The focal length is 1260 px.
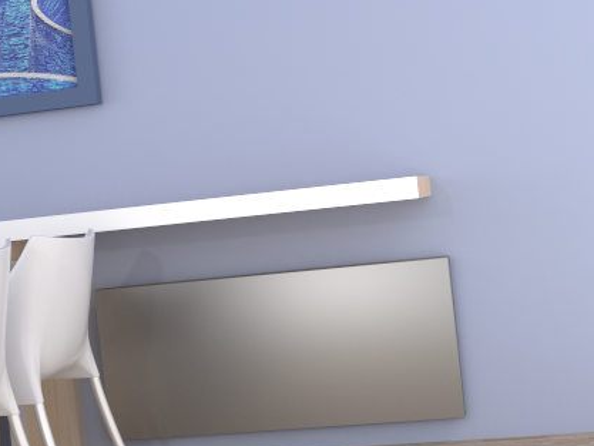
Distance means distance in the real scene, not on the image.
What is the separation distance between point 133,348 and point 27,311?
93cm

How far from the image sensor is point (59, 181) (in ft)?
13.8

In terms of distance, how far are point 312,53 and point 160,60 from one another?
508 millimetres

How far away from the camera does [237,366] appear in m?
4.05

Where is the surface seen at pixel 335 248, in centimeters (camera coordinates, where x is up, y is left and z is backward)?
(-8, -12, -406)

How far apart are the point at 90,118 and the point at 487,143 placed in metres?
1.31

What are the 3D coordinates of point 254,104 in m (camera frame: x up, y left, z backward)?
(0.38, 0.14, -4.09)

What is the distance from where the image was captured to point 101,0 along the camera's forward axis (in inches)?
164

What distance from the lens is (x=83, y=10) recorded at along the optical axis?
4107 mm

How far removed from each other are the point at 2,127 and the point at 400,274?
1.44 meters

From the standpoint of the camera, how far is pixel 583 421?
12.9ft

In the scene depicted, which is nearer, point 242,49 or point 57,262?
point 57,262

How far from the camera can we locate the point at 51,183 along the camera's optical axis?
4.22 m

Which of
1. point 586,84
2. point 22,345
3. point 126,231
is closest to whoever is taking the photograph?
point 22,345

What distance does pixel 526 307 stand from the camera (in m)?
3.95

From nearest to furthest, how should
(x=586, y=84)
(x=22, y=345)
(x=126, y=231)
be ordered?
(x=22, y=345) → (x=586, y=84) → (x=126, y=231)

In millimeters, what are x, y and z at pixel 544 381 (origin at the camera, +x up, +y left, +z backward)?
(-492, -770, -3955)

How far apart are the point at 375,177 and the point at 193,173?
600 mm

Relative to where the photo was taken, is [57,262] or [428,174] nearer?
[57,262]

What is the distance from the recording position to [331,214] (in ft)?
13.3

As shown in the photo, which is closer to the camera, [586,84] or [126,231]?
[586,84]

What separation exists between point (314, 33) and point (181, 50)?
1.45 ft

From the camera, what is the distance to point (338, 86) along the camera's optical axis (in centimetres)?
404
